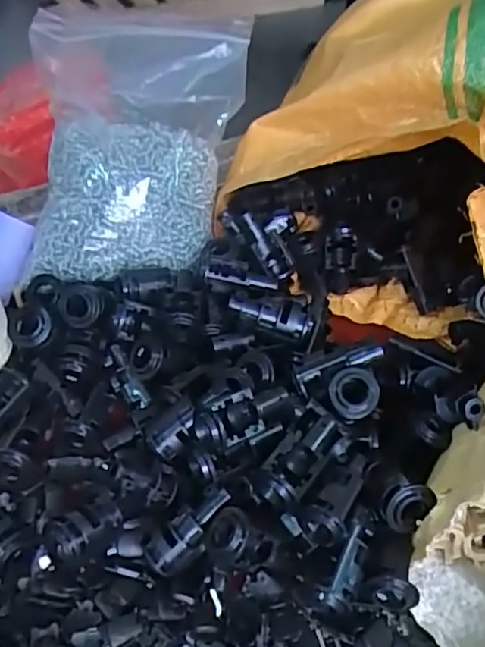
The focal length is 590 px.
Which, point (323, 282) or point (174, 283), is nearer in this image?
point (174, 283)

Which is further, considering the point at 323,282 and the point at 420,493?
the point at 323,282

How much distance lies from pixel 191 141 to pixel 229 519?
0.841ft

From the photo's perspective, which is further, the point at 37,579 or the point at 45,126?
the point at 45,126

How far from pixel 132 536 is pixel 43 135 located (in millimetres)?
582

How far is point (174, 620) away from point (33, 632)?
0.066m

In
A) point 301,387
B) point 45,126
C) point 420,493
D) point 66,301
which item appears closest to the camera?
point 420,493

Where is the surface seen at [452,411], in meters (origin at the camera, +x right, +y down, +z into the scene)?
(0.120, 0.050, 0.332)

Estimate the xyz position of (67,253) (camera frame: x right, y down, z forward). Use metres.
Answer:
(-0.116, -0.046, 0.392)

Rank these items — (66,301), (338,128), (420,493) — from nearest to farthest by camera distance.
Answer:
(420,493) → (66,301) → (338,128)

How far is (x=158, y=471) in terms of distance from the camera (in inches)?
12.25

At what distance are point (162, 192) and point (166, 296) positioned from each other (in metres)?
0.071

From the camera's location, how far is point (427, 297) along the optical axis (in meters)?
0.433

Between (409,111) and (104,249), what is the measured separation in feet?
0.749

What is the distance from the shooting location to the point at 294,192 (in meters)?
0.421

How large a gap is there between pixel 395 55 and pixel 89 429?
0.307 m

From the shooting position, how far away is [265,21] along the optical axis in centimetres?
248.2

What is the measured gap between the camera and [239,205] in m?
0.445

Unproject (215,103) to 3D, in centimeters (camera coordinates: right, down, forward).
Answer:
(-2.0, -16.5, 44.1)

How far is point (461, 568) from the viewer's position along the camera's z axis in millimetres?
302

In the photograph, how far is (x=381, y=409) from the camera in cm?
36.2

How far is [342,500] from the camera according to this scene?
0.950 feet

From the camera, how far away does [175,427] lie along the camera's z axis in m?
0.317
